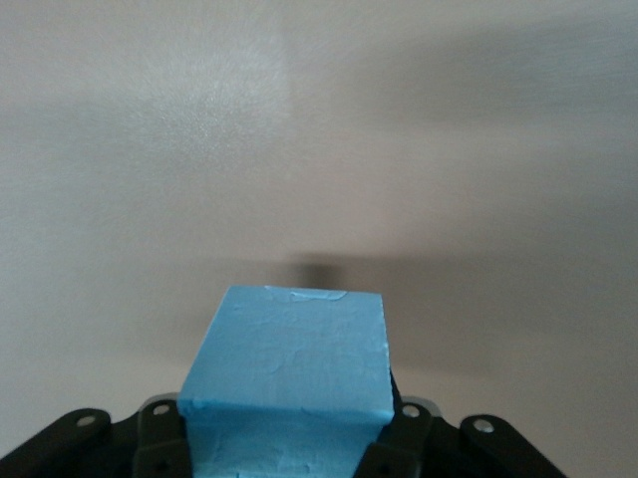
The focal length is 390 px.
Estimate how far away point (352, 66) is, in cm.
15.9
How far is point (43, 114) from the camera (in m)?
0.189
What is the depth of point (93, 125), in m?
0.186
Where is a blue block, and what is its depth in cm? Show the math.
Pixel: (286, 393)
Edge pixels: (185, 381), (390, 381)
Apparent size = 390 - 185 = 205 px
Actual size: about 6.0 cm
Depth = focal length * actual size / apparent size = 390 * 6.0 / 205 = 11.4 cm
